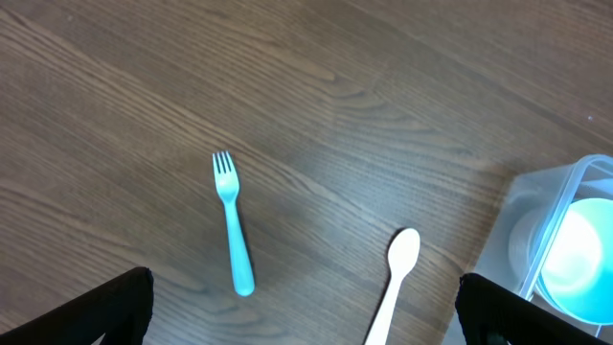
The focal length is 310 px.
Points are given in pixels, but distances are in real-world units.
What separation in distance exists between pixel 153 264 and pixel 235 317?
10.7cm

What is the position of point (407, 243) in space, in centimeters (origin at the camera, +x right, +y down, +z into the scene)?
(11.2, 7.9, 34.7)

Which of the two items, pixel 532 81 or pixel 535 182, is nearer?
pixel 535 182

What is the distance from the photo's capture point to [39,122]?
34.8 cm

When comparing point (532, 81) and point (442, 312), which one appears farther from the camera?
point (532, 81)

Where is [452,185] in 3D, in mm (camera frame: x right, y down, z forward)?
(170, 14, 364)

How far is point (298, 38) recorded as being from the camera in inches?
14.54

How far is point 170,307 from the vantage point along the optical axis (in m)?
0.339

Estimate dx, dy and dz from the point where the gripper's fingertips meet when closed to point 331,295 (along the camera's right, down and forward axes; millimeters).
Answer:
(28, 103, 252)

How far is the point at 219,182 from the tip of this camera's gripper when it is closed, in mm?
267

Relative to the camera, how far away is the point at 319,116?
1.190ft

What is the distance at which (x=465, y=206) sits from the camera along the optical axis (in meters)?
0.362

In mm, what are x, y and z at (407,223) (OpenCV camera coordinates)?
(115, 58, 358)

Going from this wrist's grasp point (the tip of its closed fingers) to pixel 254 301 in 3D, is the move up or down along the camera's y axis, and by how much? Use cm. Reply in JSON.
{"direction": "down", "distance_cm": 10.8}

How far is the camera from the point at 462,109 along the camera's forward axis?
37.1 cm

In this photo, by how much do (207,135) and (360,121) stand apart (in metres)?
0.178

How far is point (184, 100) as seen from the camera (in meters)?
0.357

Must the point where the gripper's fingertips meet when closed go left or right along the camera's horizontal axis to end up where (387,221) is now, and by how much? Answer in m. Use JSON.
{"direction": "right", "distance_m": 0.092}

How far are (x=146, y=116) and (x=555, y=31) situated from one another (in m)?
0.508

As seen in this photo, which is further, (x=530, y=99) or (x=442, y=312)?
(x=530, y=99)

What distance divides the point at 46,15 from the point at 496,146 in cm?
55.0

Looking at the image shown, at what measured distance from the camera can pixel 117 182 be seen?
347mm

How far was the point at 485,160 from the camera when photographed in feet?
1.207

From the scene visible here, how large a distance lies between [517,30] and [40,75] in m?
0.571

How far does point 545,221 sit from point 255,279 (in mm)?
288
